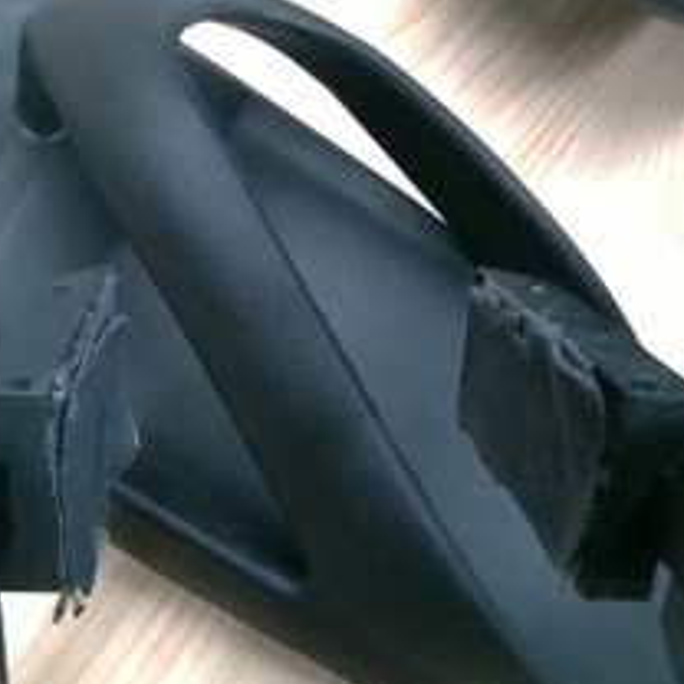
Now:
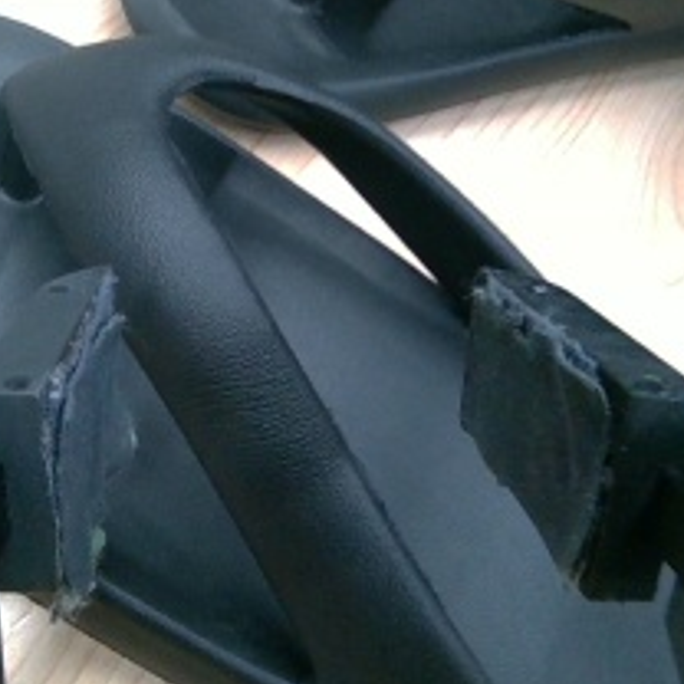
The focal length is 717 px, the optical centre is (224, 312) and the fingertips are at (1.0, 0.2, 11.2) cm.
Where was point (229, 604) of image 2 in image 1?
[229, 506]
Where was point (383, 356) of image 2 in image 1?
[387, 288]
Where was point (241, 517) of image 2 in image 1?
[253, 441]
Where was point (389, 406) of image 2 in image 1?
[392, 335]
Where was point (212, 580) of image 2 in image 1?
[213, 483]
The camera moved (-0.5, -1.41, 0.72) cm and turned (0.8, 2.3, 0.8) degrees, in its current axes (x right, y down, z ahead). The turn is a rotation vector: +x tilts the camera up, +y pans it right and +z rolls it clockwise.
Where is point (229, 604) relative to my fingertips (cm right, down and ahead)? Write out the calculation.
Same point in image 1: (229, 506)
Lens distortion: small
With the camera's turn undone = (229, 506) rotated by (-0.8, -2.3, -0.8) degrees = (203, 517)
Parallax in y = 517 − 604 = -87 px
Pixels from centre = 517 − 312 = 205 px
Depth = (focal length × move down − pixels from centre × move ahead) / parallax = (717 × (-1.41) − 205 × 0.72) / (-87) = (-1010.97 − 147.6) / (-87) = -1158.57 / (-87) = 13.3 cm
Right of the camera = (x − centre x) × depth / focal length = (229 − 224) × 13.3 / 717 = 0.1 cm
Down from the camera = (y − centre y) × depth / focal length = (604 − 312) × 13.3 / 717 = 5.4 cm
Offset = (right, down, depth) − fingertips = (0.1, 5.4, 13.3) − (1.0, 0.2, 11.2) = (-0.9, 5.2, 2.1) cm
Would the fingertips close on that exact spot? no
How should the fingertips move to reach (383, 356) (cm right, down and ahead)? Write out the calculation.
Same point in image 1: (387, 288)
Lens distortion: small
With the camera's turn undone = (387, 288) rotated by (-0.8, -2.3, -0.8) degrees = (357, 296)
Parallax in y = 296 − 356 = -60 px
Pixels from centre = 296 − 312 = -16 px
Depth = (focal length × move down − pixels from centre × move ahead) / parallax = (717 × (-1.41) − (-16) × 0.72) / (-60) = (-1010.97 − (-11.52)) / (-60) = -999.45 / (-60) = 16.7 cm
Right of the camera = (x − centre x) × depth / focal length = (383 − 224) × 16.7 / 717 = 3.7 cm
Down from the camera = (y − centre y) × depth / focal length = (356 − 312) × 16.7 / 717 = 1.0 cm
Offset = (right, down, depth) − fingertips = (3.7, 1.0, 16.7) − (1.0, 0.2, 11.2) = (2.7, 0.8, 5.5) cm
Would the fingertips close on that exact spot? no
